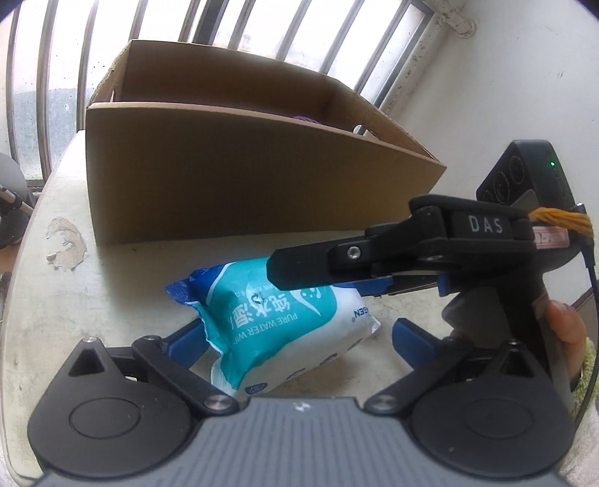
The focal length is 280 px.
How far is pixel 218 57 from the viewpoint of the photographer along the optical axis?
361mm

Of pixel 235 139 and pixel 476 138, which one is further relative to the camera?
pixel 476 138

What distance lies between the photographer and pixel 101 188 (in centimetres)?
16.2

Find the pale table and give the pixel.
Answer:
[56,300]

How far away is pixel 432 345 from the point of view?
0.095 m

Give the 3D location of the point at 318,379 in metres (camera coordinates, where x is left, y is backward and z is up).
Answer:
(-0.013, -0.175, -0.083)

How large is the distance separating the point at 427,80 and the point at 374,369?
3.197ft

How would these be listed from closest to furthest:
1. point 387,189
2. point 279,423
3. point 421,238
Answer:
point 279,423, point 421,238, point 387,189

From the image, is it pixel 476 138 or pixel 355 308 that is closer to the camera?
pixel 355 308

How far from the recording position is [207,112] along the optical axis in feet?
0.534

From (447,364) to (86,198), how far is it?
0.304 meters

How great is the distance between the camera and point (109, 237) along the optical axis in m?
0.193

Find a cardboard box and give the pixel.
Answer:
[243, 180]

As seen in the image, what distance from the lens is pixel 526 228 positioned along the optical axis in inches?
3.76

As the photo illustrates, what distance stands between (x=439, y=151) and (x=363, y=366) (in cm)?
82.0

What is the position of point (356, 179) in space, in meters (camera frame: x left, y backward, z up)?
(-0.058, -0.275, 0.077)

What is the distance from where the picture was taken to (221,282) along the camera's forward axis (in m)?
0.143

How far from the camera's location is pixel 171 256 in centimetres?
21.5

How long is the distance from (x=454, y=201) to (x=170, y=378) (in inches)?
4.10

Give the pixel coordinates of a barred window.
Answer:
[56, 56]
